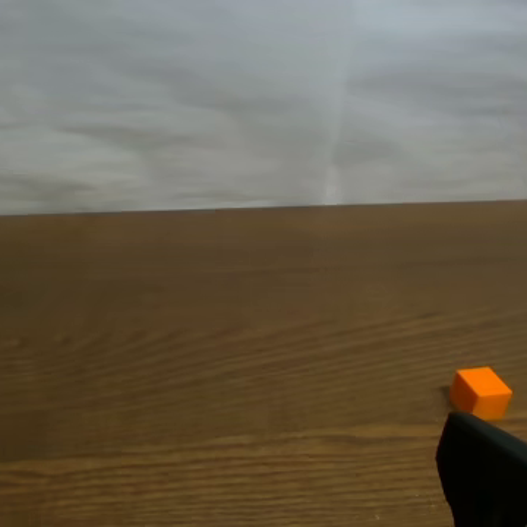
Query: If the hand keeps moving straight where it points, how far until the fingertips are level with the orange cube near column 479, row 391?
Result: 19 centimetres.
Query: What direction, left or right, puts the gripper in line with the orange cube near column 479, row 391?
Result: Going by the photo, right.
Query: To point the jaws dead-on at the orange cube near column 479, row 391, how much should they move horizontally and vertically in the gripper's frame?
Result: Move the gripper 17 centimetres right and 15 centimetres down.
